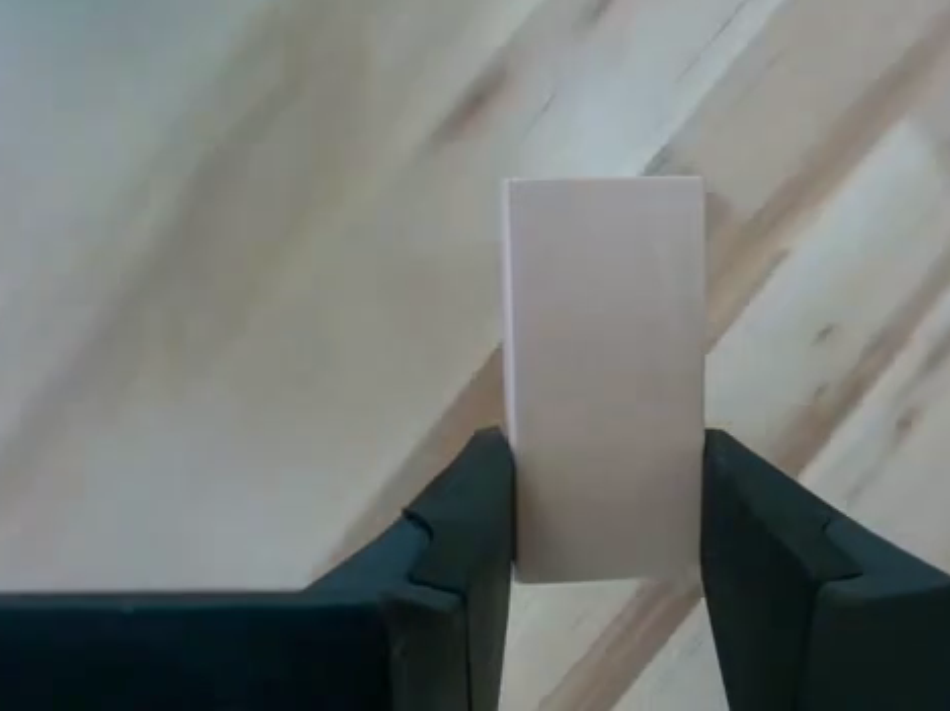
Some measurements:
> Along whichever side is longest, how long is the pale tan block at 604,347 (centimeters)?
6.0 cm
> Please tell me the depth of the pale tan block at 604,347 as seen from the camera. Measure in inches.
3.9 in
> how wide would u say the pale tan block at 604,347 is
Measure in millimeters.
30 mm
